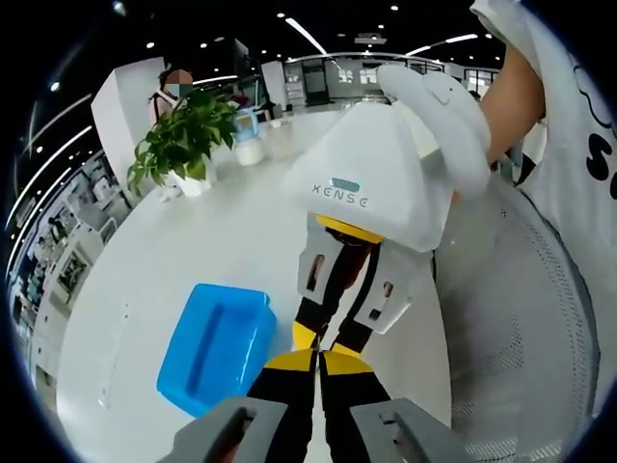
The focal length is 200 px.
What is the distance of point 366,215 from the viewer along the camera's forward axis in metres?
0.061

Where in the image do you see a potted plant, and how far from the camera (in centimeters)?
(184, 140), 37.1 centimeters

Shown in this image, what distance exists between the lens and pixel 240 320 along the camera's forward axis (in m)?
0.265

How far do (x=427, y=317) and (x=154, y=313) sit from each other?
468 millimetres

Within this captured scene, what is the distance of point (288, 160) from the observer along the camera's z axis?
0.629 m

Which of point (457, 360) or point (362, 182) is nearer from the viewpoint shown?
point (362, 182)

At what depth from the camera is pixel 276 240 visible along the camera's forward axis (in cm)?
36.9

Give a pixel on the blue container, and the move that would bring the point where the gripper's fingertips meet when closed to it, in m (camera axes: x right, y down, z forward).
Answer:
(217, 348), offset (-0.147, 0.078, 0.120)

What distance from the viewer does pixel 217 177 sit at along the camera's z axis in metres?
0.646

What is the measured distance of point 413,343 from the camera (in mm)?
215

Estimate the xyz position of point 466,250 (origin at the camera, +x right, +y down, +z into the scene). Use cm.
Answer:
(23.5, -0.1, 26.8)

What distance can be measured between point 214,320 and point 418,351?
0.286 m

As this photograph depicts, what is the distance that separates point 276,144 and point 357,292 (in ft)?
1.740

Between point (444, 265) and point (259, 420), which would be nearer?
point (259, 420)

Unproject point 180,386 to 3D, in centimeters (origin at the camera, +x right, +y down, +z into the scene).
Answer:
(-18.7, 18.1, 17.9)

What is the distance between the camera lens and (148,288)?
12.93 inches

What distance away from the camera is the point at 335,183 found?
0.063m

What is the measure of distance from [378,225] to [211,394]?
28.3 centimetres

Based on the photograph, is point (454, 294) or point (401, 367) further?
point (454, 294)
